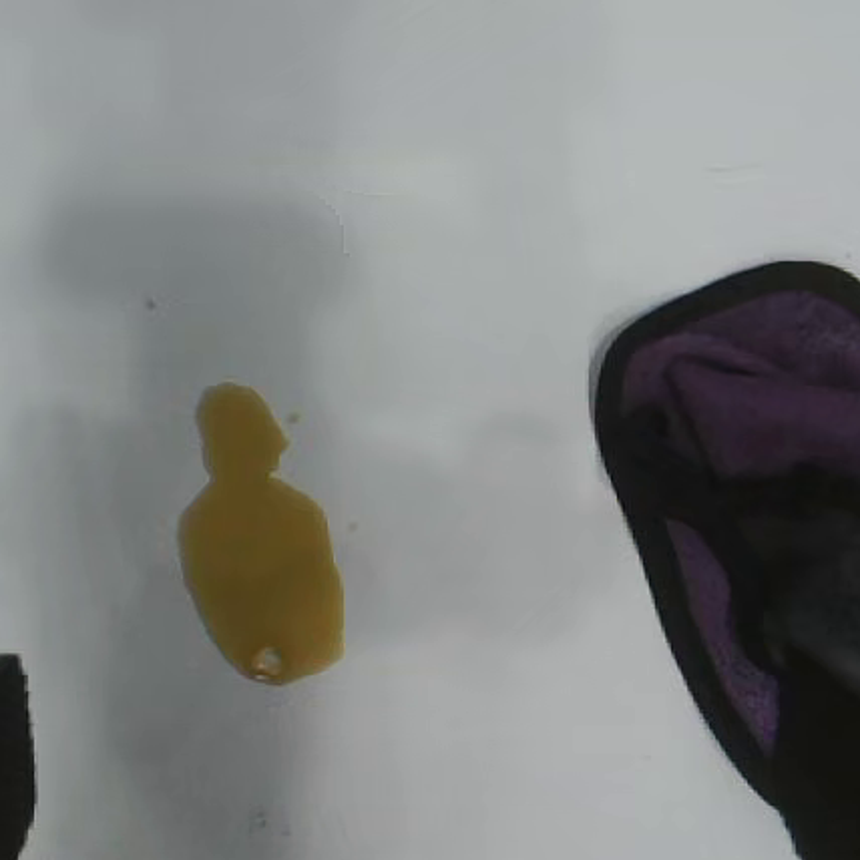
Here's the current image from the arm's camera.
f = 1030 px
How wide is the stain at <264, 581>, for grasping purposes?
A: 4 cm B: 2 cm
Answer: A
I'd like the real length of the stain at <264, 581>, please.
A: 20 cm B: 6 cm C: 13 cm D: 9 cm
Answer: D
